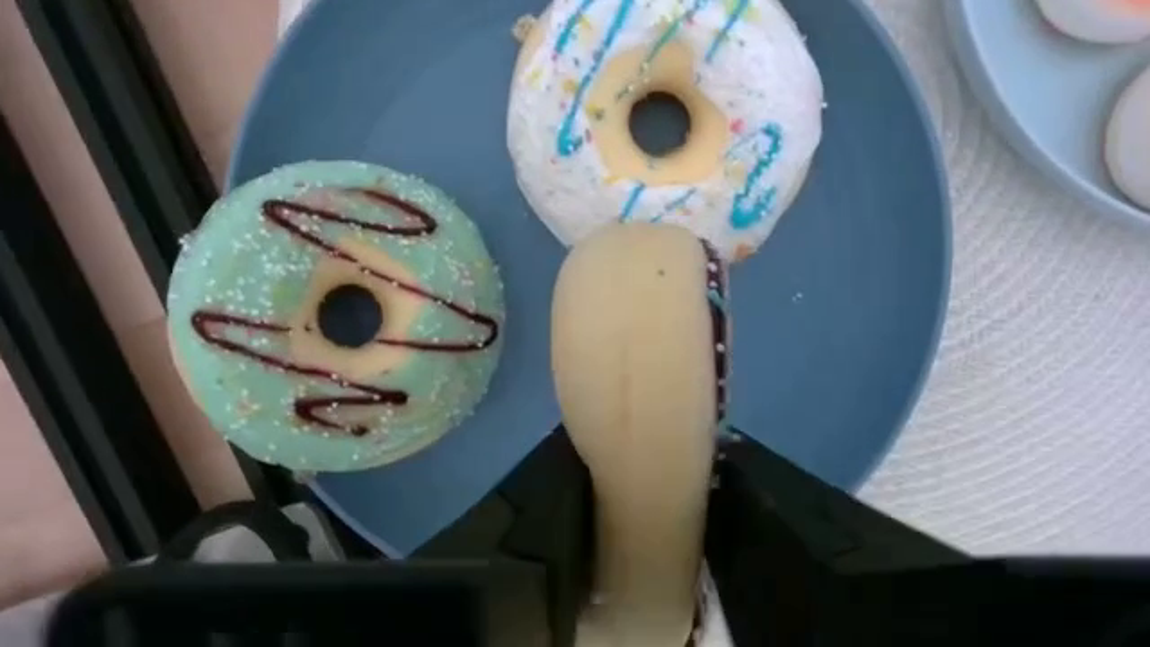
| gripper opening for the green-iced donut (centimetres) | 8.3 |
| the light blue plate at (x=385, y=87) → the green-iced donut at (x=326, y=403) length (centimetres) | 8.8 |
